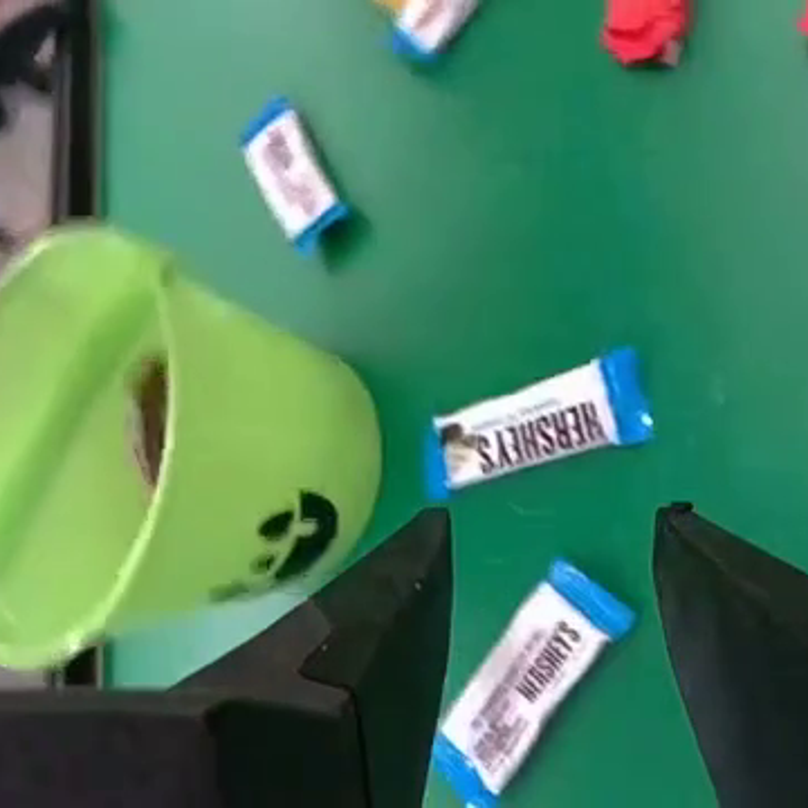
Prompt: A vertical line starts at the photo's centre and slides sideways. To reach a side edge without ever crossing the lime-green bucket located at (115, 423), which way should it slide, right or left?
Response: right

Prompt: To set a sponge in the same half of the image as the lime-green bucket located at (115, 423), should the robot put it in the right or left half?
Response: left

